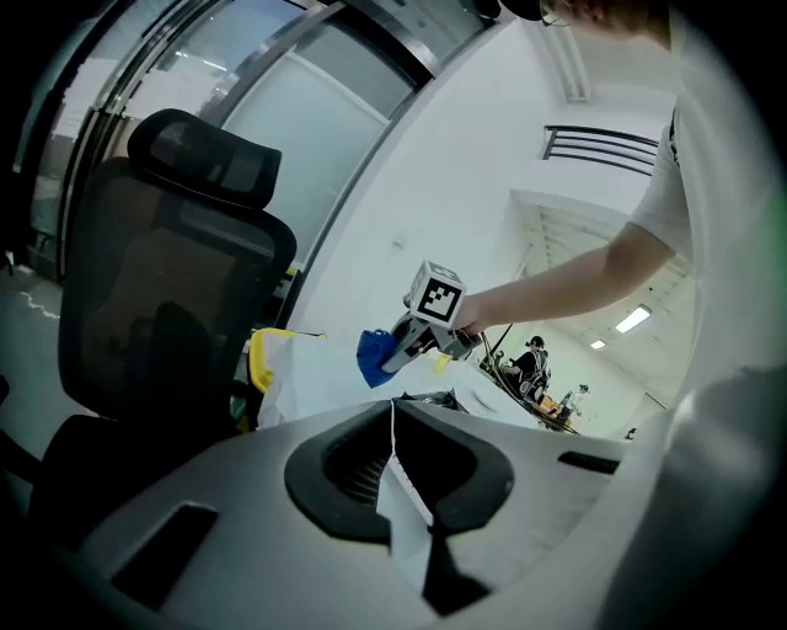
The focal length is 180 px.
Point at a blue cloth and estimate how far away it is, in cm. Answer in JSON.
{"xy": [375, 345], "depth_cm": 32.3}
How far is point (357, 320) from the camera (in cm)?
126.4
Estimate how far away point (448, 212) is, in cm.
123.8
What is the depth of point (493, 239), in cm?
165.8
